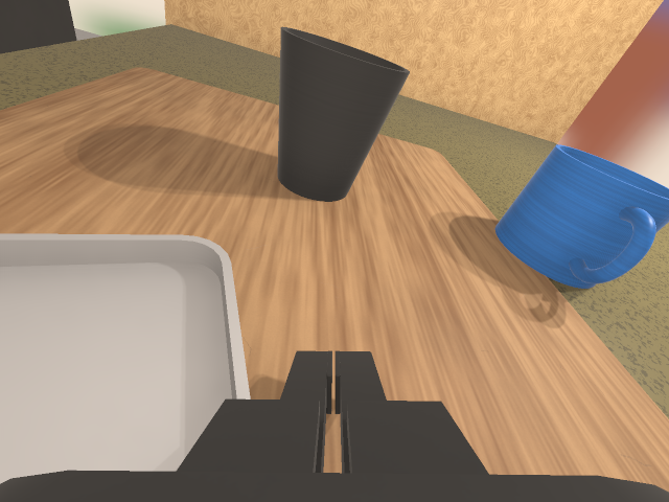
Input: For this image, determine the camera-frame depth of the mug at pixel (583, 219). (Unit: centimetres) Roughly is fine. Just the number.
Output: 21
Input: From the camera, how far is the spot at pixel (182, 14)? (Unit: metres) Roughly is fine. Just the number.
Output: 0.66
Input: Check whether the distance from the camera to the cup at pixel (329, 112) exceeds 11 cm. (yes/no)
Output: yes
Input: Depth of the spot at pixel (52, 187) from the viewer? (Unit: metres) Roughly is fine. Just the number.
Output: 0.16
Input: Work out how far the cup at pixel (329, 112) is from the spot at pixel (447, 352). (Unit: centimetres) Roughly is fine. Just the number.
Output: 15
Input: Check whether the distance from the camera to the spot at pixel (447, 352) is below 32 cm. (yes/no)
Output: yes
